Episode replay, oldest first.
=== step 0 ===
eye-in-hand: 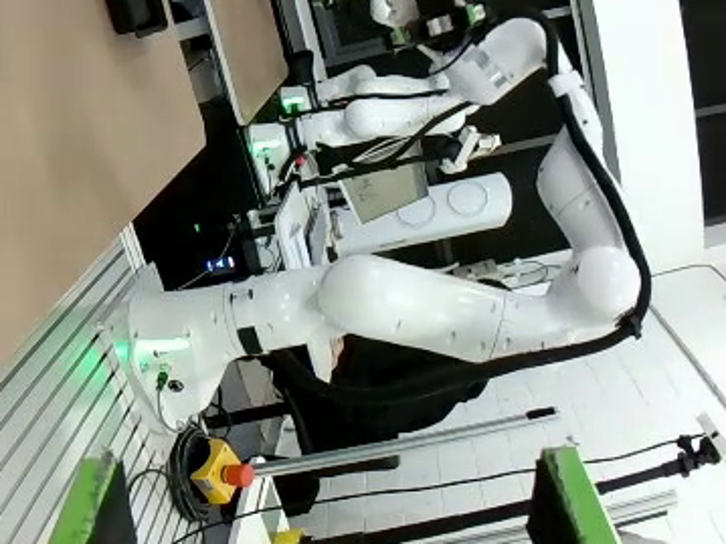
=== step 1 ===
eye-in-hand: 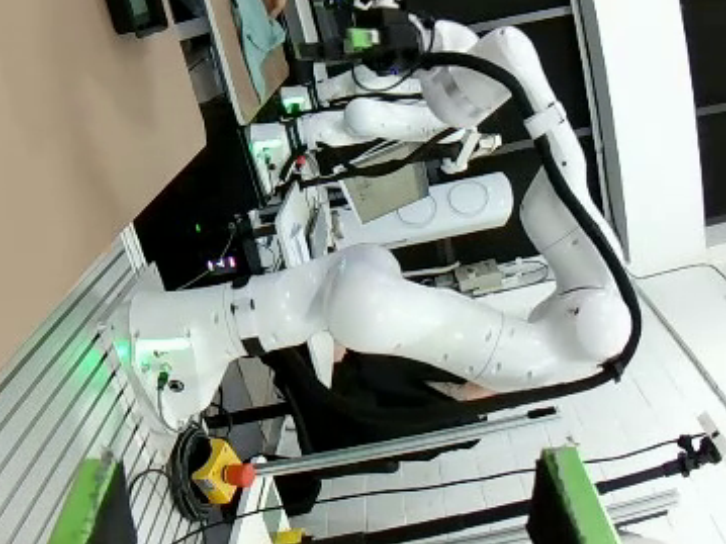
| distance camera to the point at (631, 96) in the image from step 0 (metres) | 4.76 |
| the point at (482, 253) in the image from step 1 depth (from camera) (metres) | 5.50 |
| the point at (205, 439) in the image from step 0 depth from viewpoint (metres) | 1.13 |
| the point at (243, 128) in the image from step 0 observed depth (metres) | 1.96 |
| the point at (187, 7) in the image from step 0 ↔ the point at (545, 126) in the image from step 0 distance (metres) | 3.47 |
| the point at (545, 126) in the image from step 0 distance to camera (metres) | 5.07 |
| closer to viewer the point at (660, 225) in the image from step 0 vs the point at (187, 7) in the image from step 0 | point at (187, 7) in the image from step 0 |
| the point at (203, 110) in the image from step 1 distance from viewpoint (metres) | 2.04 |
